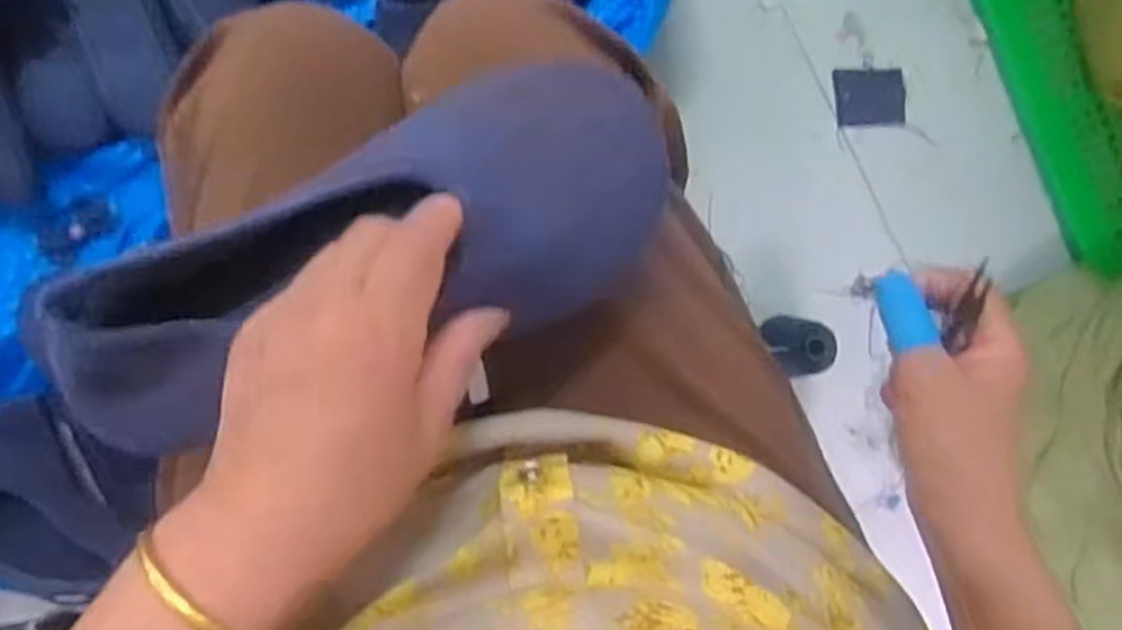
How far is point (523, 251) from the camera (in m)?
0.297
